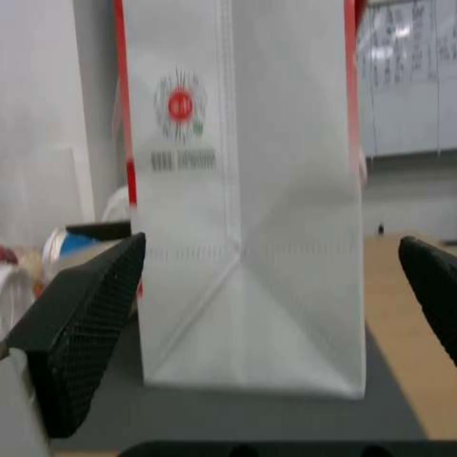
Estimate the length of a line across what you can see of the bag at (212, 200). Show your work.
Real span ≈ 18.4 cm
Edges: (130, 204), (361, 193)
Apparent span = √((361 - 130)² + (204 - 193)²) = 231 px
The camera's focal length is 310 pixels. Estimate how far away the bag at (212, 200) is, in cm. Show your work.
Distance from the camera = focal length × real span / apparent span = 310 × 18.4 / 231 = 24.7 cm
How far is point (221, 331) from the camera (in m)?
0.26
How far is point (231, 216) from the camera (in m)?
0.25
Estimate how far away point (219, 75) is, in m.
0.24
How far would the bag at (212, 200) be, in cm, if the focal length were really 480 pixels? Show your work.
Distance from the camera = focal length × real span / apparent span = 480 × 18.4 / 231 = 38.2 cm
